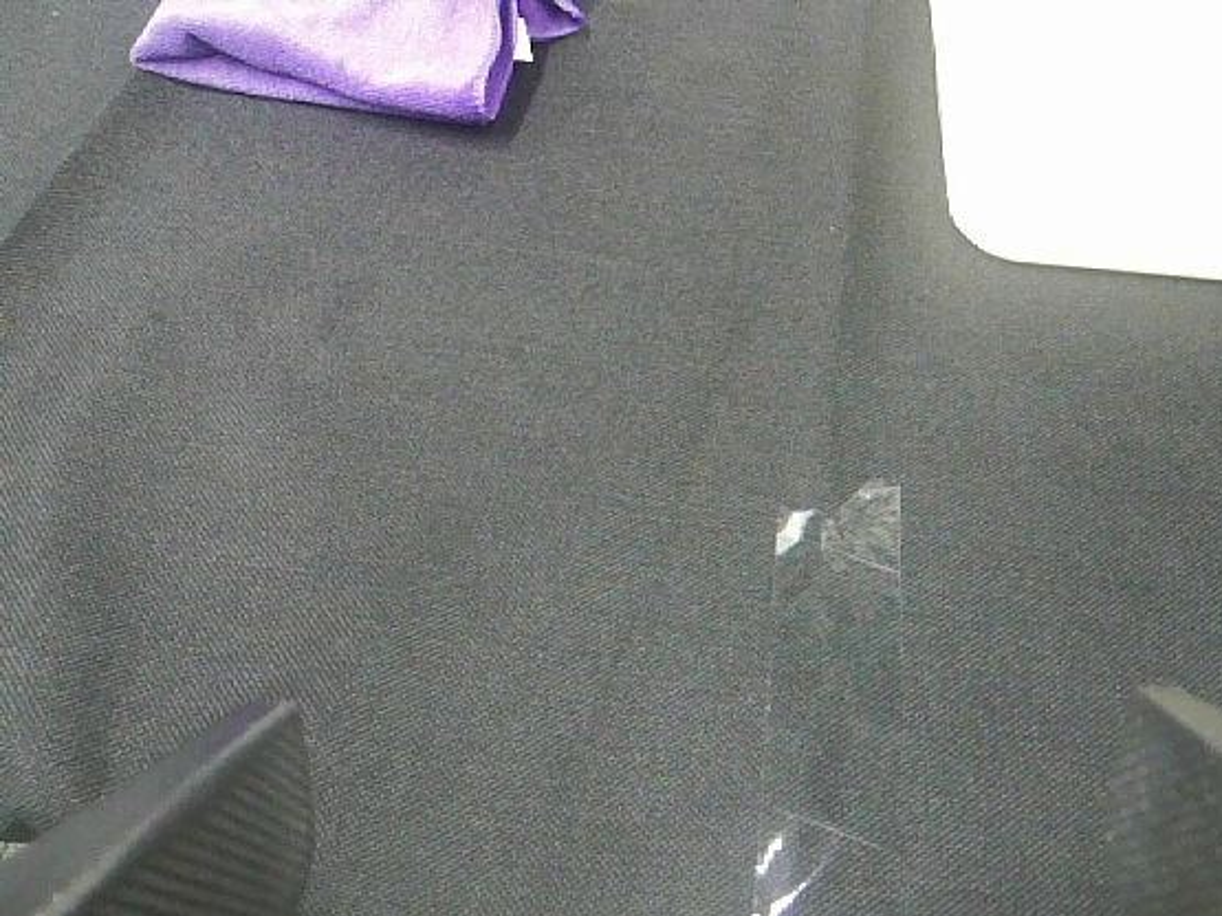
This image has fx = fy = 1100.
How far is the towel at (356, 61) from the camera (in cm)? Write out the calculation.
Actual span ≈ 17.0 cm
Endpoints: (135, 61), (511, 61)
Span in pixels = 511 - 135 = 376 px
Depth = focal length * actual span / span in pixels = 1100 * 17.0 / 376 = 49.7 cm
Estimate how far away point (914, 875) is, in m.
0.326
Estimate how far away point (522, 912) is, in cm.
31.5
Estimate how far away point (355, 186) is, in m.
0.473
